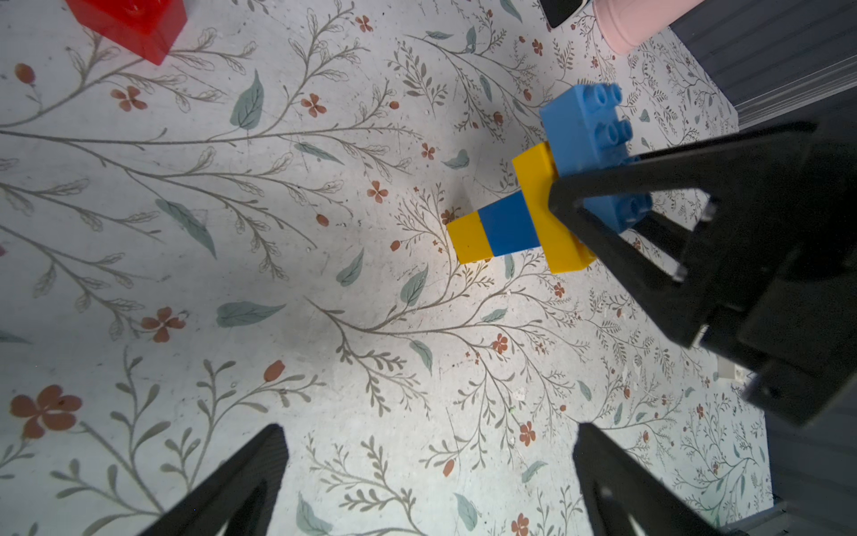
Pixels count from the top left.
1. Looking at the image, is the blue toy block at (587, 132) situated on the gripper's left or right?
Right.
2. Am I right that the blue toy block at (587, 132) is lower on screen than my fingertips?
No.
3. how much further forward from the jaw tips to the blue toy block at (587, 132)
2.6 in.
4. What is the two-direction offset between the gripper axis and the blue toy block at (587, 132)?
Right 2.5 in, up 3.1 in.
